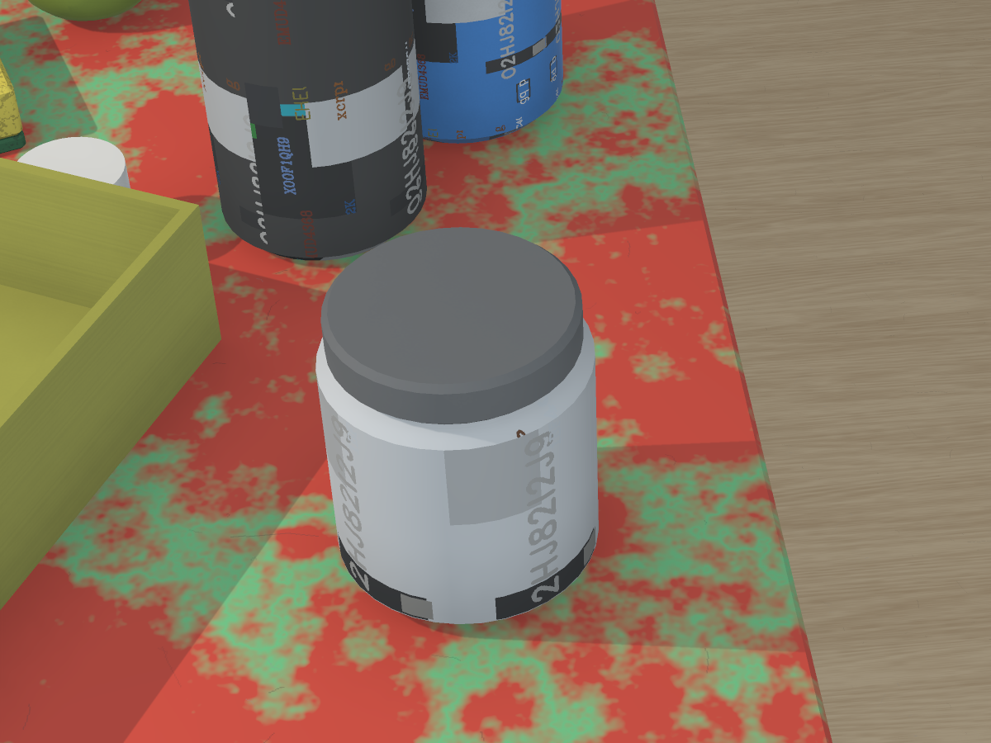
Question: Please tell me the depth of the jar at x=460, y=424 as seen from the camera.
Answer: 60.2 cm.

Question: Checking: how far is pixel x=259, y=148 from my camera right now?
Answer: 76.0 cm.

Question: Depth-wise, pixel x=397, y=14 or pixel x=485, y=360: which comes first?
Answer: Pixel x=485, y=360.

